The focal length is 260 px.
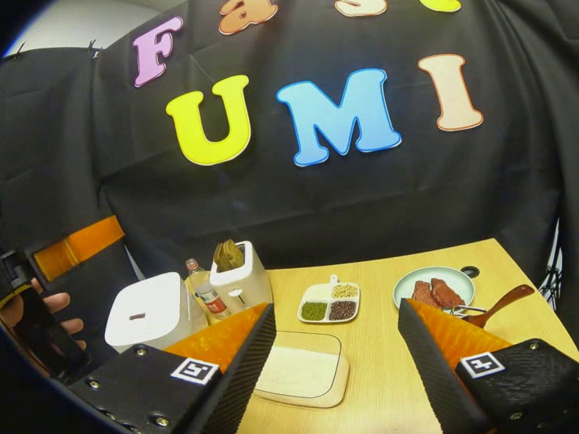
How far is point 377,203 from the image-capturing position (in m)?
0.783

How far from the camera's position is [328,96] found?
2.233ft

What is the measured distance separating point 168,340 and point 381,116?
2.780 feet

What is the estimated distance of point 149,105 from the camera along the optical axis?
75.7 cm

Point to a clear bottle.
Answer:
[206,292]

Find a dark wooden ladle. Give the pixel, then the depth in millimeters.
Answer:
[503,303], 267 millimeters

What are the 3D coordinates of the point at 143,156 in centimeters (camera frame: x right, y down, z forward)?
(-57.3, -24.7, 82.7)

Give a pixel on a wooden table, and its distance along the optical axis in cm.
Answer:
(378, 384), 34.7 cm

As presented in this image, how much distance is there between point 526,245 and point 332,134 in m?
0.866

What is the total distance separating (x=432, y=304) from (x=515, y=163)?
0.631 metres

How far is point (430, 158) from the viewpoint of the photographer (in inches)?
27.05

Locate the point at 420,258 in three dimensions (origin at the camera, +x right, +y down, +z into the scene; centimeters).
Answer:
(38.5, 14.8, 67.3)

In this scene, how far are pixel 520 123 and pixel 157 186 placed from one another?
1343 mm

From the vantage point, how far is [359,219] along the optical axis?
2.678ft

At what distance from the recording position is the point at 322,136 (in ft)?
2.439

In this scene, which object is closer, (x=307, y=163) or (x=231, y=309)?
(x=231, y=309)

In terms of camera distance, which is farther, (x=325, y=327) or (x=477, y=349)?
(x=325, y=327)

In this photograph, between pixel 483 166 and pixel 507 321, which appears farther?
pixel 483 166

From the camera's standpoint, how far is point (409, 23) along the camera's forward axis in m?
0.513

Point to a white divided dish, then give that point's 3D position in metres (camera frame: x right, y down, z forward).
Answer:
(329, 302), at (0.096, 0.251, 0.613)

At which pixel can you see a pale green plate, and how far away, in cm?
[462, 286], 48.4 cm

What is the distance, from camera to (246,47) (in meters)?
0.643
